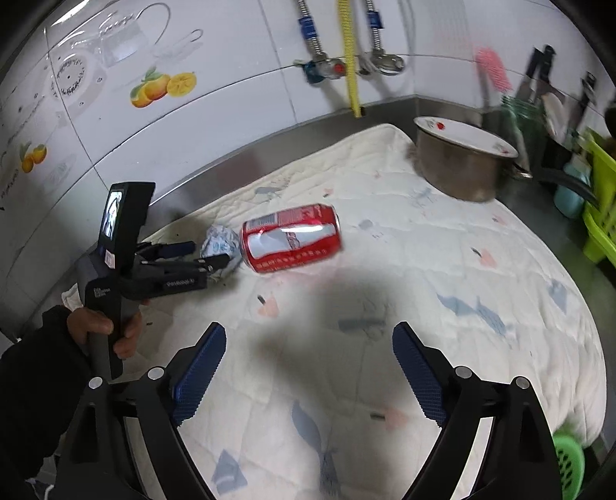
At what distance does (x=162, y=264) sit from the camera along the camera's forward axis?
0.637ft

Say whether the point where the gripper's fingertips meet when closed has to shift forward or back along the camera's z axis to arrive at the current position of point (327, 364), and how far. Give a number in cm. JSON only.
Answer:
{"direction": "forward", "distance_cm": 7.7}

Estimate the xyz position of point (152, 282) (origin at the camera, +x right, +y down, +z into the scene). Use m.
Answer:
(-0.132, 0.018, 0.171)

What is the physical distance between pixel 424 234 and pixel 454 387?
25.3 cm

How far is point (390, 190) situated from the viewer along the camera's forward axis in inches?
14.09

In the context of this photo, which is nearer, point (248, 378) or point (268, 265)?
point (248, 378)

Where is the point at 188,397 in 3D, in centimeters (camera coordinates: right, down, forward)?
(-4.3, 5.0, 6.9)

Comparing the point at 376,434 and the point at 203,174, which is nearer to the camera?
the point at 376,434

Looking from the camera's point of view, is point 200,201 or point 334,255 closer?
point 334,255

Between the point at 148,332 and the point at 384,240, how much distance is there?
35.0 cm

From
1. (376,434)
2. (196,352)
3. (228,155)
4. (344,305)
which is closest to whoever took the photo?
(196,352)

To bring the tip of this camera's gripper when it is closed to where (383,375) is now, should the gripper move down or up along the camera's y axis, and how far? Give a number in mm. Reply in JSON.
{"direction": "down", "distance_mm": 65}

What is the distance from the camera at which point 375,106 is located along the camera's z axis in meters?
0.38

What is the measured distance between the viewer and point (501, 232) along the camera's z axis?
0.25m

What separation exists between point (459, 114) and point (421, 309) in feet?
1.41

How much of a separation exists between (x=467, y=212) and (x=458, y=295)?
0.503 feet

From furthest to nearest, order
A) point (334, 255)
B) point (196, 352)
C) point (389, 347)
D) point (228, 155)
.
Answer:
point (228, 155), point (334, 255), point (389, 347), point (196, 352)

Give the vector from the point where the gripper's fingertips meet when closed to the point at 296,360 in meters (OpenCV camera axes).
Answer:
(-0.011, 0.058, 0.085)

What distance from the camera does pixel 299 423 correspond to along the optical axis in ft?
0.56

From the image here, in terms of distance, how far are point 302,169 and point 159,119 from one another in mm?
252

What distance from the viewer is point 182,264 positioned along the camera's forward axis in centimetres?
21.0

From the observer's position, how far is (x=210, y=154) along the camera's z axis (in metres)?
0.32

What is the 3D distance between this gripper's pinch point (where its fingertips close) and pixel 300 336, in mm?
110

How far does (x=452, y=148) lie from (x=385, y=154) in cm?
17.3

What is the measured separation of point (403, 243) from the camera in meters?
0.28

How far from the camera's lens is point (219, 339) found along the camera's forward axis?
4.03 inches

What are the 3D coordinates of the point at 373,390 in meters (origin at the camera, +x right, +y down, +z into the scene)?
(0.058, 0.112, 0.179)
